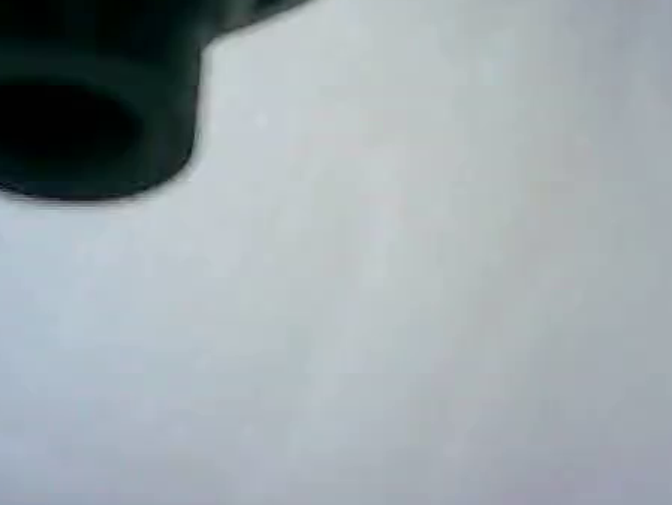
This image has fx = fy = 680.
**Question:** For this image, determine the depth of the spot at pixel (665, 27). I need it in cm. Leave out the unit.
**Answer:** 17.8

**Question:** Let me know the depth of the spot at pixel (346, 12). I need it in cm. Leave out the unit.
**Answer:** 18.3

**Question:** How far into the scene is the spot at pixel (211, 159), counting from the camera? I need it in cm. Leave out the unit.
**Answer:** 20.1

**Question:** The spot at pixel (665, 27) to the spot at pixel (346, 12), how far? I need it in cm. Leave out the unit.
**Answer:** 8.7

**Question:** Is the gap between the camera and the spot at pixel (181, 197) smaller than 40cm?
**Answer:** yes

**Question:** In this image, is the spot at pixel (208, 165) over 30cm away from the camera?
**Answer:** no

